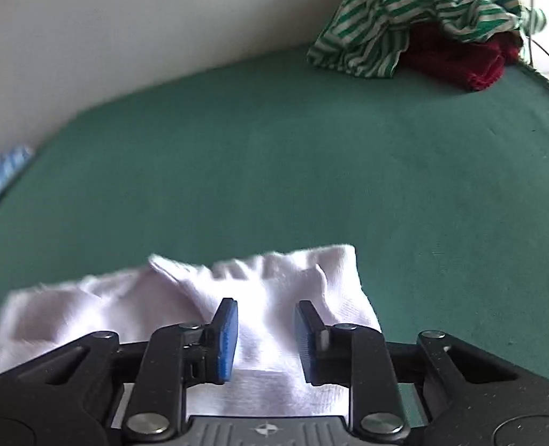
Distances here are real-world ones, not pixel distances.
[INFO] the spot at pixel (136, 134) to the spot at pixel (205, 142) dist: 149 mm
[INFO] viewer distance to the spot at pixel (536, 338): 181 mm
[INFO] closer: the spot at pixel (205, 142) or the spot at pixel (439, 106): the spot at pixel (439, 106)
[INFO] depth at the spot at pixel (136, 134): 546 mm
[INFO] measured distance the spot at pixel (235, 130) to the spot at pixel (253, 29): 317 mm
